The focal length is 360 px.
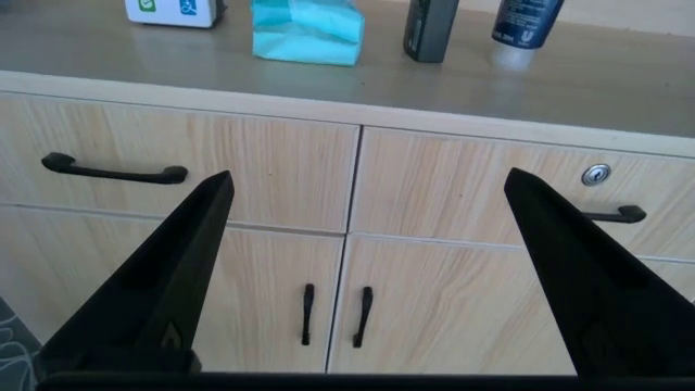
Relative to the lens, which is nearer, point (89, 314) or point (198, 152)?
point (89, 314)

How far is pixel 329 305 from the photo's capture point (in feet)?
1.58

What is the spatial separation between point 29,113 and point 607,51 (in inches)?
27.62

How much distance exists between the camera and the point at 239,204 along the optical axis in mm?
374

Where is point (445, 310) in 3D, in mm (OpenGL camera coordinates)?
(137, -157, -487)

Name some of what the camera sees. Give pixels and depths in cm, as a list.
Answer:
- pump bottle (432, 26): 38.3 cm
- tissue pack (306, 26): 34.2 cm

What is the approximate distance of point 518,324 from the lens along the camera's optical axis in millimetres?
510

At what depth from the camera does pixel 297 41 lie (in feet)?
1.14

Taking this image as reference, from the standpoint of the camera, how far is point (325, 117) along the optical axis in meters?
0.31

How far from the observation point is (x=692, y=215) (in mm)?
376

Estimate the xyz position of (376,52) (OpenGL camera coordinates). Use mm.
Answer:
(35, 165, -409)

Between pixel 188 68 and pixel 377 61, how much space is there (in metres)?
0.19

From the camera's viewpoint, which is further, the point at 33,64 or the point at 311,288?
the point at 311,288

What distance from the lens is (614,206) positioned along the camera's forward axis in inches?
14.56

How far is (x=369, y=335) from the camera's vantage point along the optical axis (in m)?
0.53

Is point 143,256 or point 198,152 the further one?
point 198,152

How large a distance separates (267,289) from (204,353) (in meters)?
0.21

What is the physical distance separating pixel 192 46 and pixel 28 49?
0.14 m
